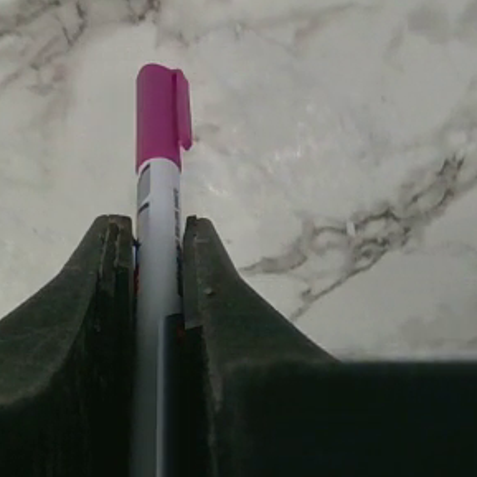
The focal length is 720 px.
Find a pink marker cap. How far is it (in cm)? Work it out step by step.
Pixel: (160, 85)
Opposite edges: (137, 116), (190, 116)
Size in the image = 190 − 137 = 53 px
Actual size ≈ 1.3 cm
Depth = focal length × actual size / size in the image = 720 × 1.3 / 53 = 17.7 cm
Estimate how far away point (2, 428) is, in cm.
5.2
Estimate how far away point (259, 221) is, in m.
0.242
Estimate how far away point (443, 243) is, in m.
0.237
